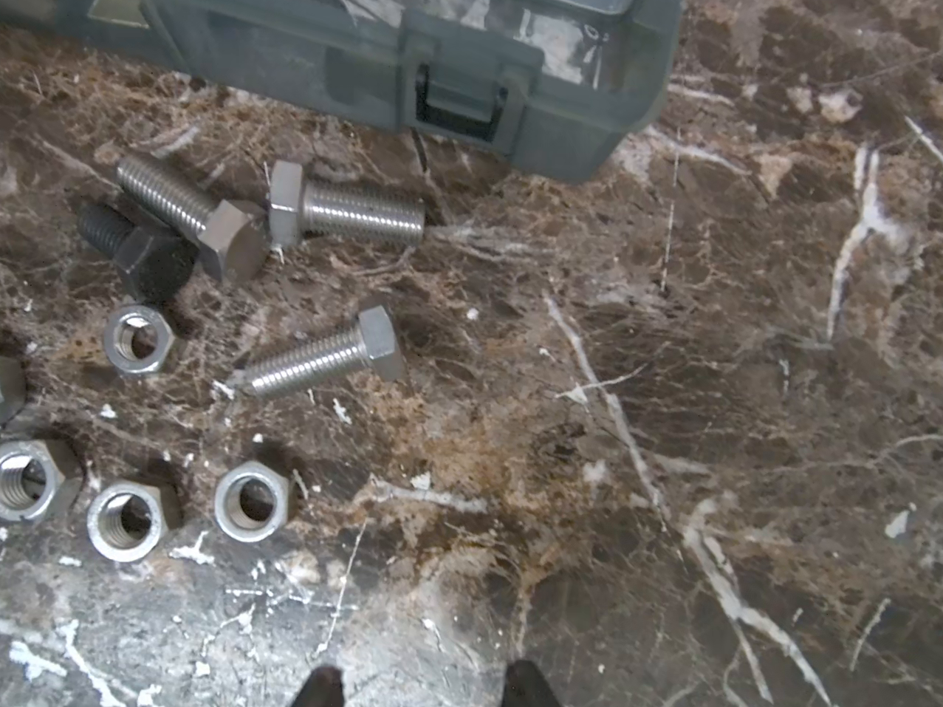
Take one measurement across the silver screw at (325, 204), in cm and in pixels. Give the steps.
Physical size ≈ 4.9 cm
Edge pixels: (270, 203), (424, 207)
Size in pixels = sqrt((424 - 270)^2 + (207 - 203)^2) = 154 px
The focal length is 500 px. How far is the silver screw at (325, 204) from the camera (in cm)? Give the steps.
Depth = focal length * physical size / size in pixels = 500 * 4.9 / 154 = 15.9 cm
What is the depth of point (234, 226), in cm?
15.2
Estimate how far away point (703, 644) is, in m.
0.177
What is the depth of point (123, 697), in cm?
16.8
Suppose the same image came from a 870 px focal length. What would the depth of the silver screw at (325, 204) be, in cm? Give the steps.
Depth = focal length * physical size / size in pixels = 870 * 4.9 / 154 = 27.7 cm
